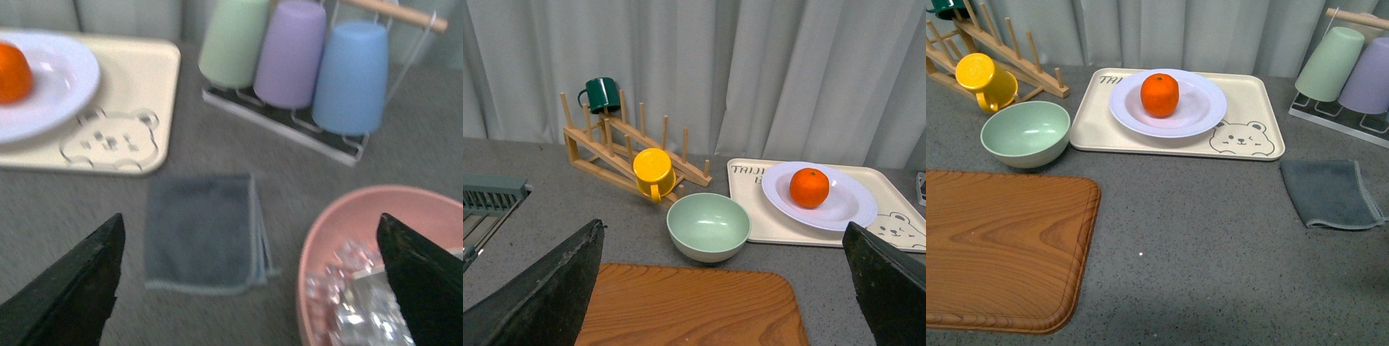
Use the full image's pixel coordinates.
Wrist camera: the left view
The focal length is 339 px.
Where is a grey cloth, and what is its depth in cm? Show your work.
Location: (203, 233)
Edges: (144, 238), (265, 233)
Size in pixels = √((265 - 144)² + (238 - 233)²) = 121 px
Actual size ≈ 12.4 cm
Distance from the camera = focal length · actual size / size in pixels = 339 · 12.4 / 121 = 34.7 cm
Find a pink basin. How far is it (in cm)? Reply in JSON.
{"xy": [349, 217], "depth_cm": 29.6}
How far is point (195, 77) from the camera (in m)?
0.532
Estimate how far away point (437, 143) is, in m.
0.480
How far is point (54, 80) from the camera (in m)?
0.496
